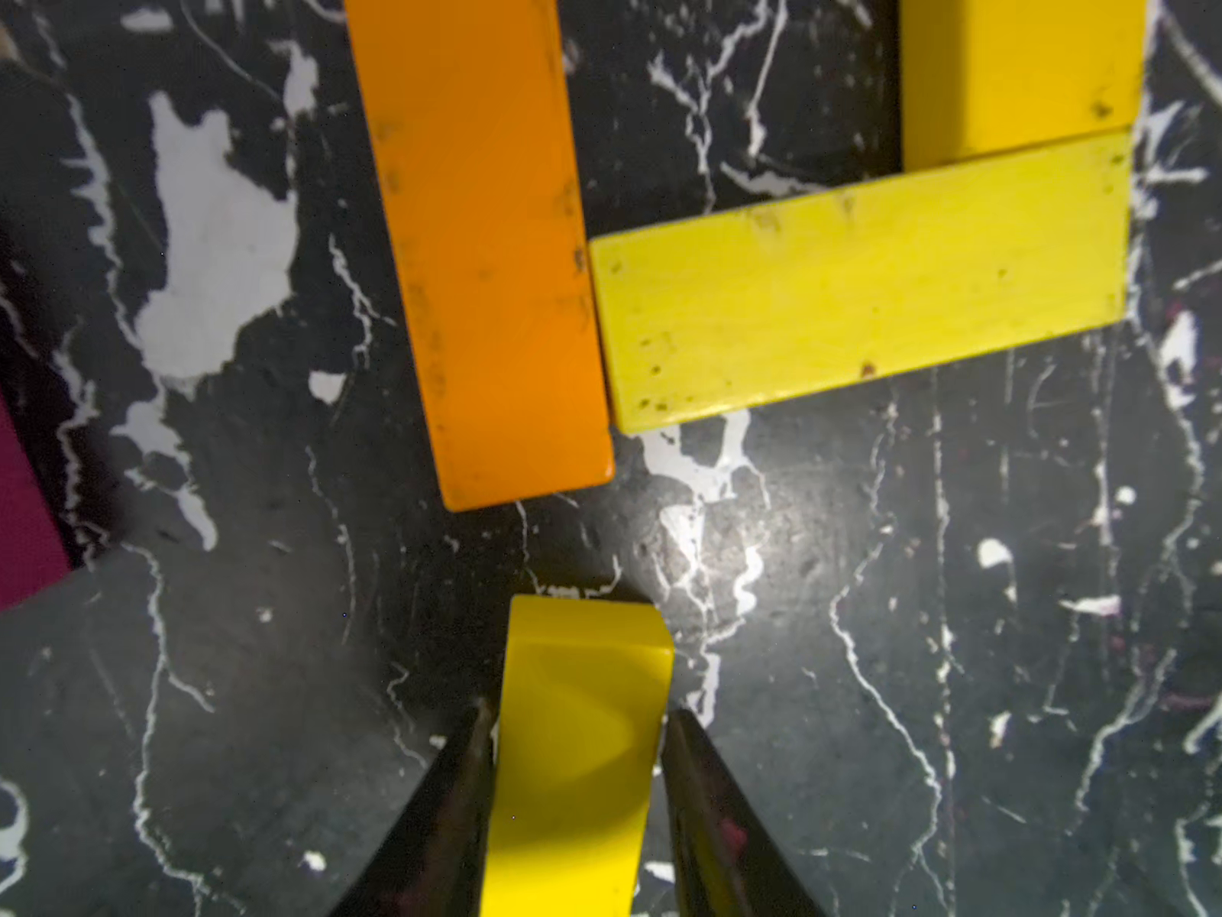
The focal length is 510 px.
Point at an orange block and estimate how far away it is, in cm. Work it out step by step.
Position in the image: (460, 71)
Edge pixels: (395, 256), (582, 222)
Span in the image = √((582 − 395)² + (256 − 222)²) = 190 px
True span ≈ 2.7 cm
Depth = focal length × true span / span in the image = 510 × 2.7 / 190 = 7.2 cm
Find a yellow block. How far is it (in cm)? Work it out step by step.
Position in the image: (761, 303)
Edge pixels: (602, 338), (1127, 229)
Span in the image = √((1127 − 602)² + (338 − 229)²) = 536 px
True span ≈ 8.8 cm
Depth = focal length × true span / span in the image = 510 × 8.8 / 536 = 8.4 cm
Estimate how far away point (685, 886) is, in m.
0.081
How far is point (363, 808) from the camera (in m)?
0.107
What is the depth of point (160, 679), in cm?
9.8
